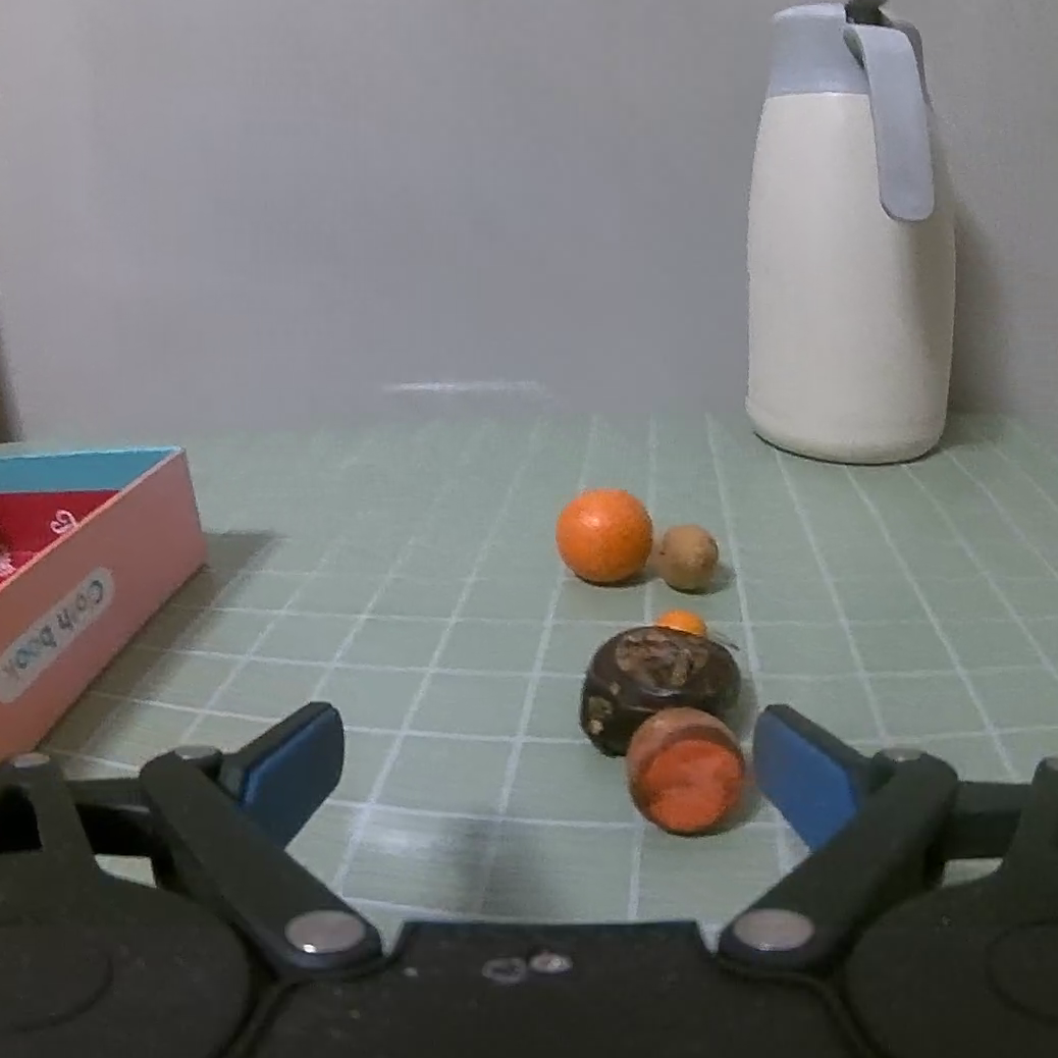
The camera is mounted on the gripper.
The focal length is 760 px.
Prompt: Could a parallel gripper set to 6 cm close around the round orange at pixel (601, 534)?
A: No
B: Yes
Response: B

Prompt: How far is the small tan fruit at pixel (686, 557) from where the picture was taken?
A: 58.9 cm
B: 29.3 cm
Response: B

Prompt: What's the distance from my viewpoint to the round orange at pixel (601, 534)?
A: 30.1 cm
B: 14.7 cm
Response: A

